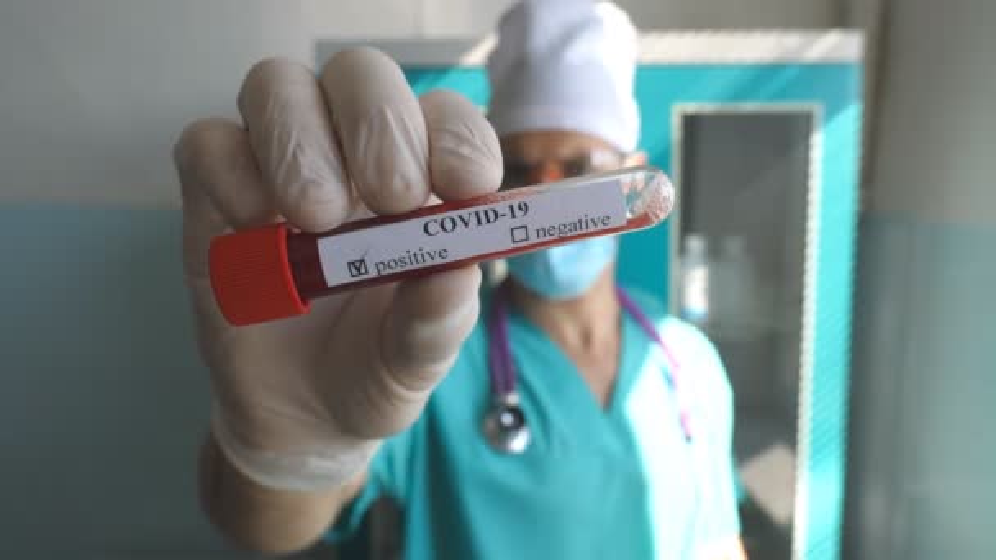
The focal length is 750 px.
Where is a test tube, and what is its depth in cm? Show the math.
Location: (425, 239)
Opposite edges: (212, 285), (674, 190)
Size in the image = √((674 − 212)² + (285 − 190)²) = 472 px
Real size ≈ 10.1 cm
Distance from the camera = focal length × real size / size in the image = 750 × 10.1 / 472 = 16.0 cm
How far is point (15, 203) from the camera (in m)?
0.19
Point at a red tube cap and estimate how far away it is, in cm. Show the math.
Location: (254, 275)
Opposite edges: (235, 233), (271, 320)
Size in the image = √((271 − 235)² + (320 − 233)²) = 94 px
Real size ≈ 2.0 cm
Distance from the camera = focal length × real size / size in the image = 750 × 2.0 / 94 = 16.0 cm
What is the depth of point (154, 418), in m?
0.22
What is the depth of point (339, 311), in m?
0.24
